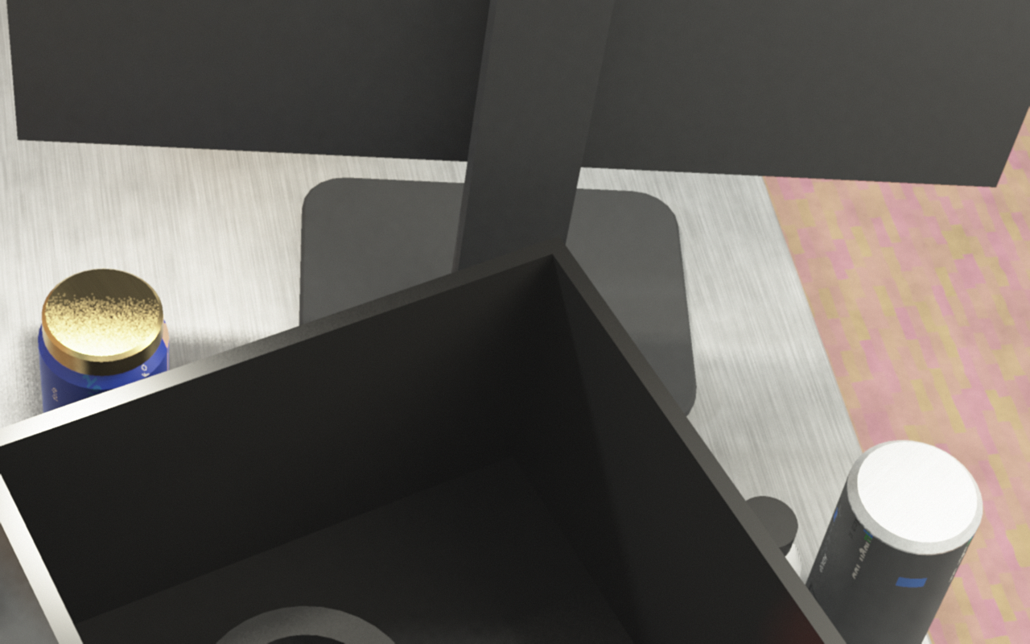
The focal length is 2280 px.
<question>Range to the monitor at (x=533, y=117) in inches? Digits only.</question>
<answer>44.5</answer>
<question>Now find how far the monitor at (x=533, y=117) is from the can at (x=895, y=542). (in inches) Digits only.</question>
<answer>10.7</answer>
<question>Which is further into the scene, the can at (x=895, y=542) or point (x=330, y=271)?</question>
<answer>point (x=330, y=271)</answer>
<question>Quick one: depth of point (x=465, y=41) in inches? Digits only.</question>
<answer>44.3</answer>
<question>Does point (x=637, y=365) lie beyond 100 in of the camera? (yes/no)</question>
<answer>No</answer>
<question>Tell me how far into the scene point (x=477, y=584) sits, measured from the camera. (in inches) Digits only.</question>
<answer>46.0</answer>
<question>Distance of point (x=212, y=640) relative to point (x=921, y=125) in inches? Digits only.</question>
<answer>17.7</answer>
